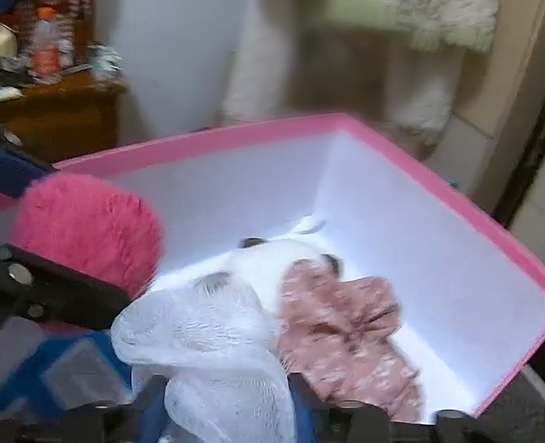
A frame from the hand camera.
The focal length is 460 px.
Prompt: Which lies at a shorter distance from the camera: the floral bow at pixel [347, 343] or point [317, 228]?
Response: the floral bow at pixel [347, 343]

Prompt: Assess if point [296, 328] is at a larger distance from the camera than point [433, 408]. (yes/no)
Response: no

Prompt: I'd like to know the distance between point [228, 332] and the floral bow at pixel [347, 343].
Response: 8.3 cm

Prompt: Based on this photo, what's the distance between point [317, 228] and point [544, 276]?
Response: 19.0 cm

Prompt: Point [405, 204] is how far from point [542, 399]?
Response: 19.2 cm

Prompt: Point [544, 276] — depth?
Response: 23.2 cm

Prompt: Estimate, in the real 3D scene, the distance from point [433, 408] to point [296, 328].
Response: 14.4 cm

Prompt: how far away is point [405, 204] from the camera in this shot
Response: 30.7 cm

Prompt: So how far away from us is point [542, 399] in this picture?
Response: 30.1 cm

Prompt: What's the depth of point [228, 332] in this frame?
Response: 13.6 cm

